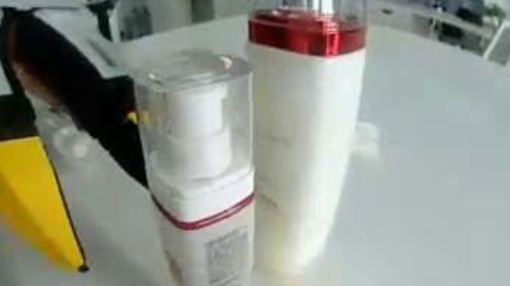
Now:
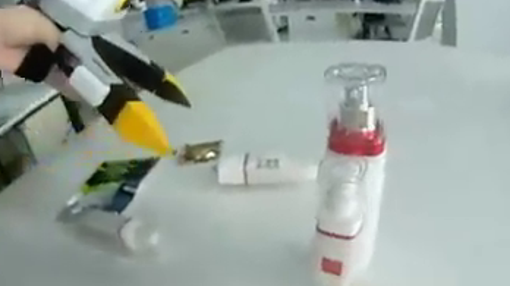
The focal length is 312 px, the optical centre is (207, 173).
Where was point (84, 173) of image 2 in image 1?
hidden
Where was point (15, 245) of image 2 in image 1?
out of view
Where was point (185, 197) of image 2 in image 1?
hidden
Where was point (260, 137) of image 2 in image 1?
hidden
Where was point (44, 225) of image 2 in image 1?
hidden
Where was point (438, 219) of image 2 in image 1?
[445, 244]
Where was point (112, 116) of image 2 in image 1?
moved
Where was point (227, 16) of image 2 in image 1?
out of view
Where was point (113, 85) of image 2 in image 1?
moved
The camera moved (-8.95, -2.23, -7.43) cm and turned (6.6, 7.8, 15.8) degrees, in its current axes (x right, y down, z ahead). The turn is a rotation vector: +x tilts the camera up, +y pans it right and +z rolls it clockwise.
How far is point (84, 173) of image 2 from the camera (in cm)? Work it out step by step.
Match in image 1: hidden, so can't triangulate
Depth ≈ 51.9 cm
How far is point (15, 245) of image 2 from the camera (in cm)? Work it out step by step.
Match in image 1: out of view, so can't triangulate
Depth ≈ 38.2 cm
